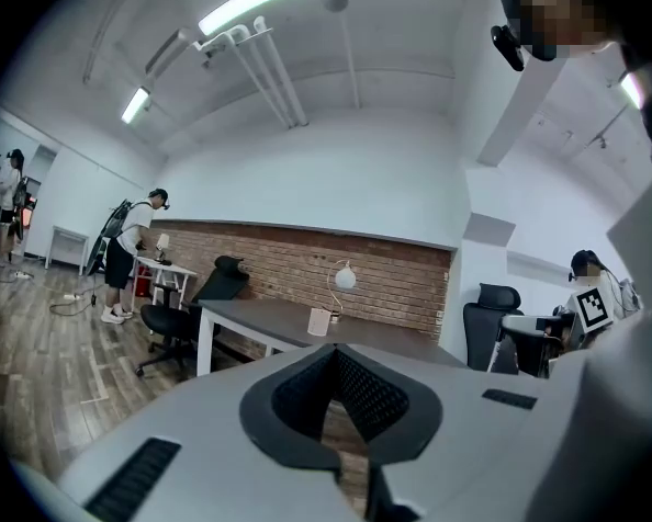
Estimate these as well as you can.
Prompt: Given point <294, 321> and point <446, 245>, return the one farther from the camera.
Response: The farther one is point <446, 245>.

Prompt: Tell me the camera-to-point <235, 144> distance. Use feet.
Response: It's roughly 6.6 feet from the lens.

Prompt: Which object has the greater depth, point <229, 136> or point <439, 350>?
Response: That would be point <229, 136>.

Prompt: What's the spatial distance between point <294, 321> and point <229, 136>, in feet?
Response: Around 10.0 feet.

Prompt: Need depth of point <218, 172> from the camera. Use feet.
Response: Around 6.4 feet.

